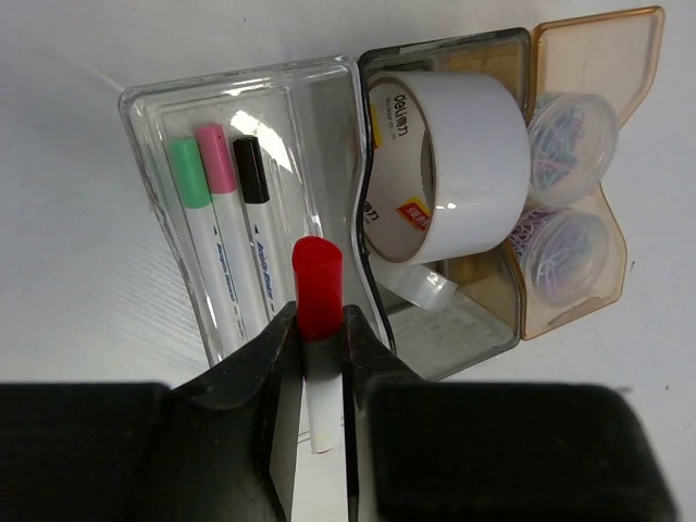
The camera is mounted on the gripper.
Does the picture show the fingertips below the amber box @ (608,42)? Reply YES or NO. YES
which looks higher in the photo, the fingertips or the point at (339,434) the fingertips
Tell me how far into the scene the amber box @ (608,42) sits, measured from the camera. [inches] 7.6in
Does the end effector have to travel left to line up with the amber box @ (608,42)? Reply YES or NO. NO
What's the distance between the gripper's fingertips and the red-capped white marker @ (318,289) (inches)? 1.7in
